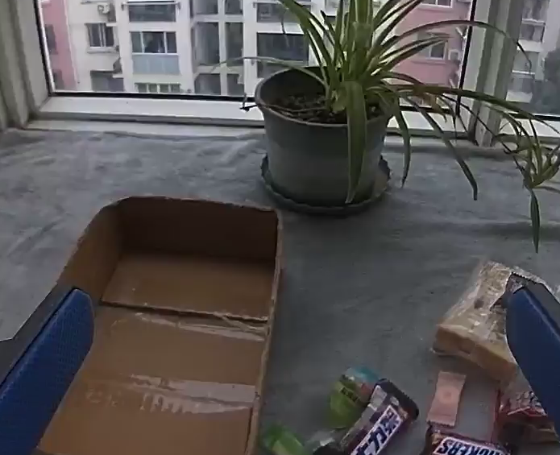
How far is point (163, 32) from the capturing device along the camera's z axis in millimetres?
635

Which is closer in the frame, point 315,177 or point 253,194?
point 315,177

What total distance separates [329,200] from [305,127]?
9.3cm

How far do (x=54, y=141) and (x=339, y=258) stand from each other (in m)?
0.435

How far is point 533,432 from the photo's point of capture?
31.0cm

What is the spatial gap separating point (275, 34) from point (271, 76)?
12.7 centimetres

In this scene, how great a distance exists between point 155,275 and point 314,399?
187 millimetres

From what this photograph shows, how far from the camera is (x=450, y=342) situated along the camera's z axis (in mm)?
375

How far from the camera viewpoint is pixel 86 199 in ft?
1.785

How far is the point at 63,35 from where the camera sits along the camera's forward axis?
647 millimetres

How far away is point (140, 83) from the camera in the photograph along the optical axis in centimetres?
69.0

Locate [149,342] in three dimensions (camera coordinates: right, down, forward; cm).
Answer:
(-10.7, 9.7, 39.4)

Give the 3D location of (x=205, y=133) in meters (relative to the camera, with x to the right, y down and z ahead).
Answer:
(-0.102, -0.127, 0.664)

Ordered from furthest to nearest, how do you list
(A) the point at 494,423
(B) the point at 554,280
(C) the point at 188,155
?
(C) the point at 188,155 > (B) the point at 554,280 > (A) the point at 494,423

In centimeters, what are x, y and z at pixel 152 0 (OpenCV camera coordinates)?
(-17.7, -30.2, 60.6)

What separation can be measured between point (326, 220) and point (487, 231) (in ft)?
0.579

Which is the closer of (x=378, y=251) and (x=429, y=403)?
(x=429, y=403)

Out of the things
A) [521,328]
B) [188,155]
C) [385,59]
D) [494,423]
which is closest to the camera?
[521,328]

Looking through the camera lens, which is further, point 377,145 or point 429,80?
point 429,80

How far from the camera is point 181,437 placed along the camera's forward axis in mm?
330

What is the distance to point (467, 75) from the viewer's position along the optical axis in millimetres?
617

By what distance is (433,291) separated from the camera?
17.56 inches

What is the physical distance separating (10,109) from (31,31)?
121 millimetres
